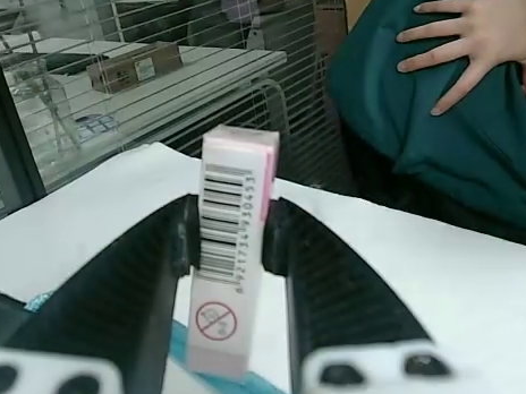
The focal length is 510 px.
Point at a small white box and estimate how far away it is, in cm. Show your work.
Pixel: (230, 236)
Edges: (200, 247), (261, 256)
Size in the image = √((261 − 200)² + (256 − 247)²) = 62 px
Actual size ≈ 1.6 cm
Distance from the camera = focal length × actual size ÷ size in the image = 510 × 1.6 ÷ 62 = 13.2 cm
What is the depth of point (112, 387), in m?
0.071
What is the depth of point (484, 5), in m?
0.563
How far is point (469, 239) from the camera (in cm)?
46.8
